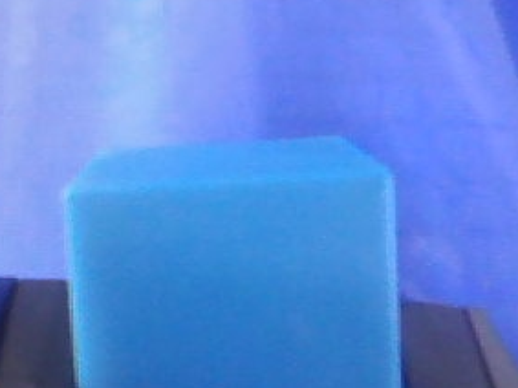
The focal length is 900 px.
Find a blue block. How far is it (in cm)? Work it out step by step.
Position in the image: (235, 262)
Endpoints: (73, 325), (396, 304)
Apparent size = sqrt((396 - 73)**2 + (325 - 304)**2) = 324 px
Real size ~ 3.4 cm
Depth = focal length * real size / apparent size = 900 * 3.4 / 324 = 9.4 cm
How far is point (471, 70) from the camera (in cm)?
45.9
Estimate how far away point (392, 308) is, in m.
0.10
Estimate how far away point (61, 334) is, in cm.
10.4
